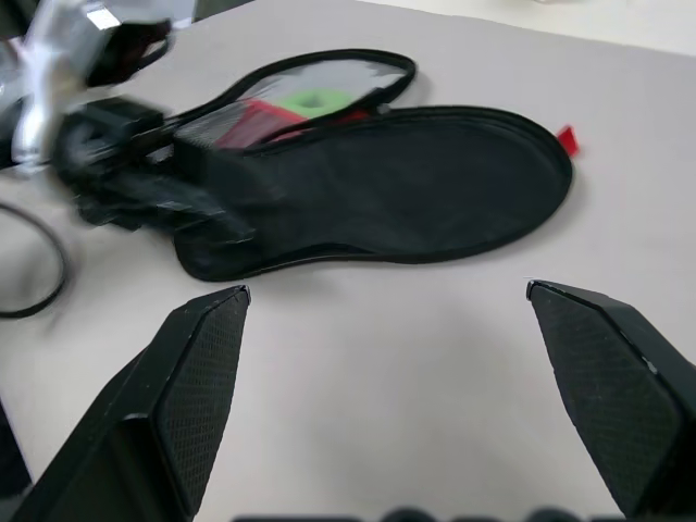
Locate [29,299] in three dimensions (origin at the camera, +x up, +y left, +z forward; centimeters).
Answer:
(-2.4, 19.4, 26.3)

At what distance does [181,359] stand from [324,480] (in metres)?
0.123

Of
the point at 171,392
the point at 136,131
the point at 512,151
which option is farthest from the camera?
the point at 512,151

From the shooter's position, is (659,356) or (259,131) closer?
(659,356)

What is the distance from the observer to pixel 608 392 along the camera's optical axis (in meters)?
0.073

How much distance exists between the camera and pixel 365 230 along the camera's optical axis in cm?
27.0

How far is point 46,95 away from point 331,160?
7.09 inches

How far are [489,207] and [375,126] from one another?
0.129m

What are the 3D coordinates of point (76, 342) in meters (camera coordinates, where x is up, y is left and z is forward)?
(-0.046, 0.150, 0.239)

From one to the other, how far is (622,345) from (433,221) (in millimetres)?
202

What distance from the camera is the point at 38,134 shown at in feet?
0.741

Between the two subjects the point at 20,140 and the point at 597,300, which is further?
the point at 20,140

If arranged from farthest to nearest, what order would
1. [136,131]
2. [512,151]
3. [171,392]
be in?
[512,151], [136,131], [171,392]

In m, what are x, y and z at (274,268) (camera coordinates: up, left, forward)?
(-0.004, 0.041, 0.258)

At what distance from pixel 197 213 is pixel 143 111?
0.210 ft

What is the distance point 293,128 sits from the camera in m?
0.369

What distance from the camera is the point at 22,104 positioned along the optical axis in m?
0.226

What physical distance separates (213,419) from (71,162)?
0.206 m

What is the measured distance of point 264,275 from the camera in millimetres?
255

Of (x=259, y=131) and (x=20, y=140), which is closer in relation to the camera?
(x=20, y=140)

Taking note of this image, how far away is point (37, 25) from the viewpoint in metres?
0.212

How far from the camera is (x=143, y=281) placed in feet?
0.855

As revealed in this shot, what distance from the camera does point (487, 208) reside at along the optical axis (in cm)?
26.9
